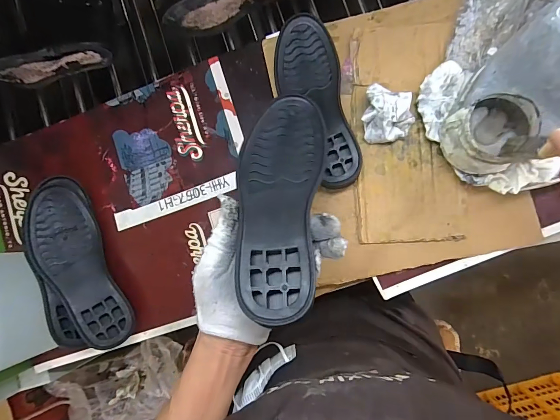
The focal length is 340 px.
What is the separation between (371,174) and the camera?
1.304ft

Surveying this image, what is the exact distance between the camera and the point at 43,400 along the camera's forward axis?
3.523 ft

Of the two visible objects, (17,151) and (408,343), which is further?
(17,151)

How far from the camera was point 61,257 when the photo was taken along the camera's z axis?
0.42m

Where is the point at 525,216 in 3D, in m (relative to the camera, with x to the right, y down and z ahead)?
(0.280, 0.007, 0.383)

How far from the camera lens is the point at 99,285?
0.43m

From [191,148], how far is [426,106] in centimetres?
29.7

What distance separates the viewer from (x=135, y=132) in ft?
1.54

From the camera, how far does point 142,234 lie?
466 mm

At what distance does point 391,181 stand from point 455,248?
106 millimetres

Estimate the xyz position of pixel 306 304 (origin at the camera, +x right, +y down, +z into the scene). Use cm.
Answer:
(1.9, 6.7, 24.0)

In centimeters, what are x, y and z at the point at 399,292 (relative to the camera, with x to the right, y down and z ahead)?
(14.0, 9.7, 39.5)

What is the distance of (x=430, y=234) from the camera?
15.17 inches

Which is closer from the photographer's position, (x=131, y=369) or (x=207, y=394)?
(x=207, y=394)

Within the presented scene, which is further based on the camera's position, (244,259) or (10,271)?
(10,271)

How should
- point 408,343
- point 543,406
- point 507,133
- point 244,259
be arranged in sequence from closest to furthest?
point 244,259 → point 507,133 → point 408,343 → point 543,406

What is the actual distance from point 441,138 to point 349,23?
0.19 metres

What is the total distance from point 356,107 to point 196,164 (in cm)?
22.0

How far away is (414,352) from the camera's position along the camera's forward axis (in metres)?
0.39

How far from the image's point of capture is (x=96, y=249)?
44.7 centimetres

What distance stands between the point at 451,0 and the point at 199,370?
19.95 inches

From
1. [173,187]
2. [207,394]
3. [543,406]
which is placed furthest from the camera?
[543,406]

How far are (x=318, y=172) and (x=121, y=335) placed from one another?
12.66 inches
